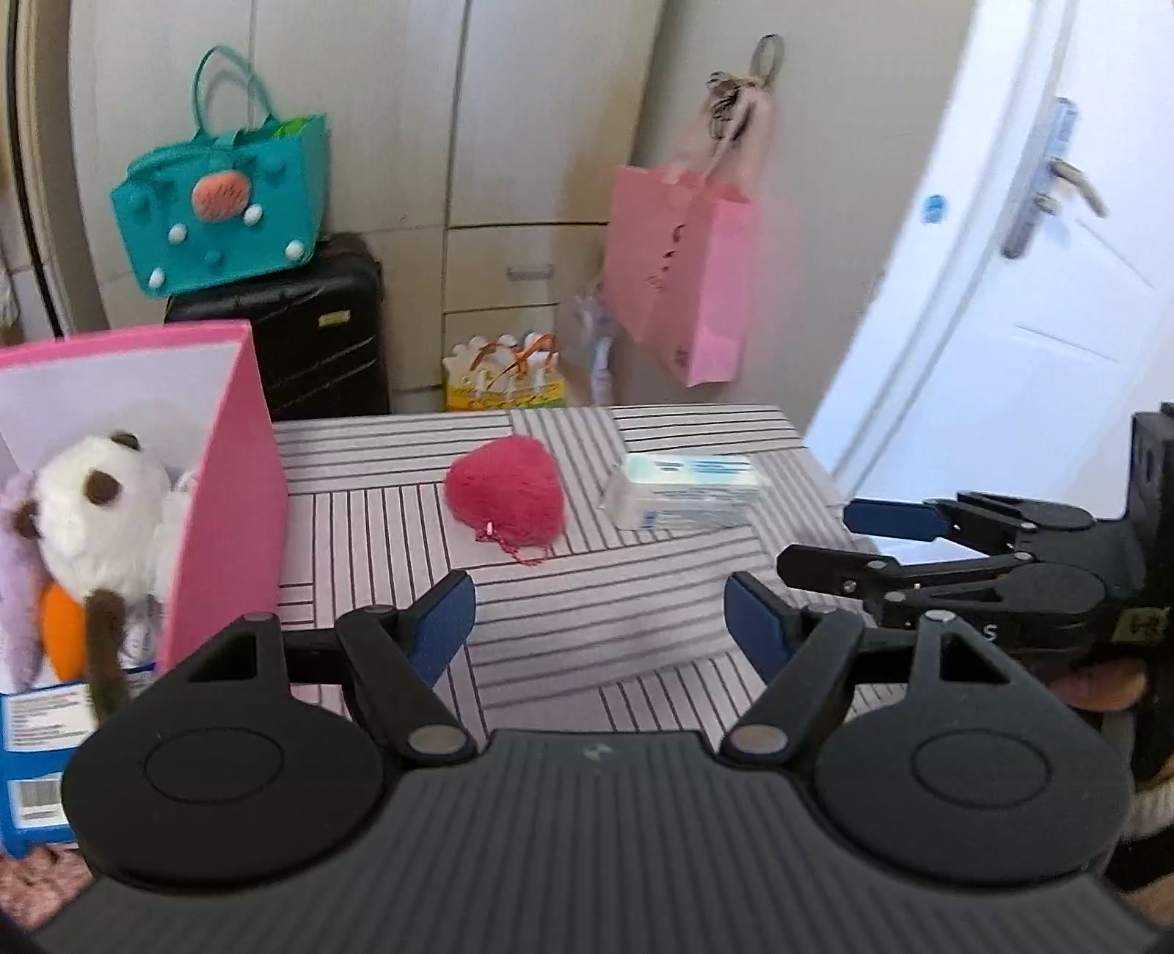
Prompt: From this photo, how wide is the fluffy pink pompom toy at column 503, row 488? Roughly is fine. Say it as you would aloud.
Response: Two inches

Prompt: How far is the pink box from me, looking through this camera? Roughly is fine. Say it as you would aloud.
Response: Eight inches

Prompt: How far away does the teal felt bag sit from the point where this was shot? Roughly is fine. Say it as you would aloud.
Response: Twenty-one inches

